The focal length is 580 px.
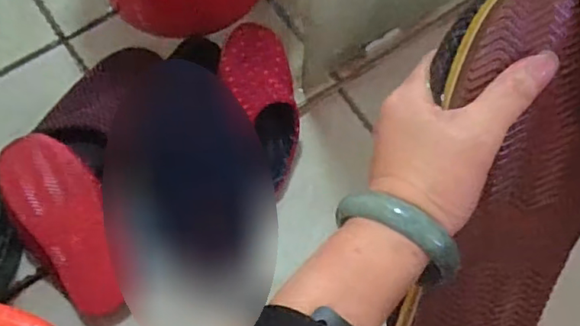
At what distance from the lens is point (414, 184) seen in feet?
0.930

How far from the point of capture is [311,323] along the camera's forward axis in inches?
9.93

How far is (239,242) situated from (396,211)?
1.857 feet

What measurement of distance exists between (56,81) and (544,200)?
73.9 cm

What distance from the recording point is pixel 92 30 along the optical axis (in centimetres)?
91.7

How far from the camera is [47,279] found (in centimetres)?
77.7

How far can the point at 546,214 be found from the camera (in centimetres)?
33.9

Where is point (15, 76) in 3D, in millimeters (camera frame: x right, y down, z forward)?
(-395, -124, 841)

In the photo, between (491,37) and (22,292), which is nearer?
(491,37)

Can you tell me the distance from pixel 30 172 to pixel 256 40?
12.90 inches

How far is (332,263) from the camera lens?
0.267 meters

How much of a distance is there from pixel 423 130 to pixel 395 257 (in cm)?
6.7

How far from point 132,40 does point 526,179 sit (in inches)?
29.42

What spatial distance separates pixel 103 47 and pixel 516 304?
0.751 m

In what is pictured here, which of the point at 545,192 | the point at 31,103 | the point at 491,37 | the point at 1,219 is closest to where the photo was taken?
the point at 491,37

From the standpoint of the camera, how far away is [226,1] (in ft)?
3.111

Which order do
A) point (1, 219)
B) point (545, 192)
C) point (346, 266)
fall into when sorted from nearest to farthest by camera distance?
point (346, 266) → point (545, 192) → point (1, 219)

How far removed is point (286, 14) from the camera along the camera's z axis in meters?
0.899

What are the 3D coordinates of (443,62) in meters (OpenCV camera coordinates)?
(0.083, -0.054, 0.317)

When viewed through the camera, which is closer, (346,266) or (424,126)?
(346,266)

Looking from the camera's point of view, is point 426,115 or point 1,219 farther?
point 1,219

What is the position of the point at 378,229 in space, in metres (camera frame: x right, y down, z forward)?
(0.042, 0.031, 0.274)

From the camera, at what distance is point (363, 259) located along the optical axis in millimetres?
267
